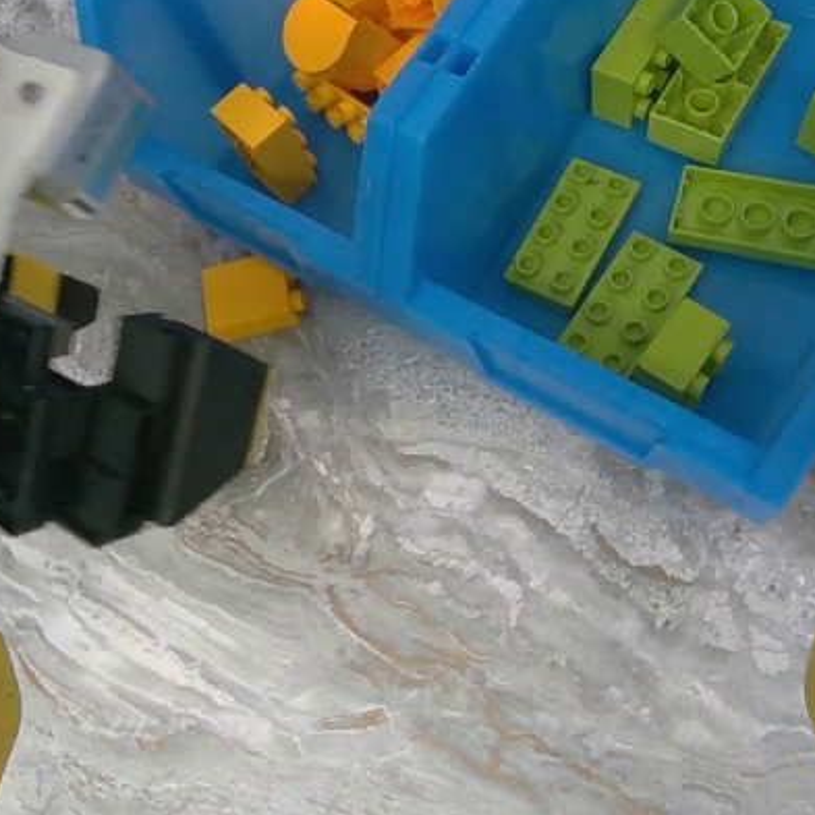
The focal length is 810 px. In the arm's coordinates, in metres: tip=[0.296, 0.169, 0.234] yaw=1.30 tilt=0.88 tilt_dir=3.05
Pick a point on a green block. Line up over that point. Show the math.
Green block: pixel (712, 125)
Where the gripper would land: (543, 696)
Gap right in the picture ≈ 0.090 m
Gap up in the picture ≈ 0.216 m
Picture right, in the arm's axes = (cos(yaw), sin(yaw)) = (cos(1.30), sin(1.30)) = (0.267, 0.964)
Picture up, in the arm's axes = (-sin(yaw), cos(yaw)) = (-0.964, 0.267)
Move = gap right · picture right + gap up · picture up = 0.090 · (0.267, 0.964) + 0.216 · (-0.964, 0.267) = (-0.184, 0.144) m
Goal = tip + move = (0.296, 0.169) + (-0.184, 0.144) = (0.112, 0.313) m
Distance to move = √((-0.184)² + 0.144²) = 0.234 m
Lined up before moving (within 0.02 m)? 0.234 ≥ 0.02, so no
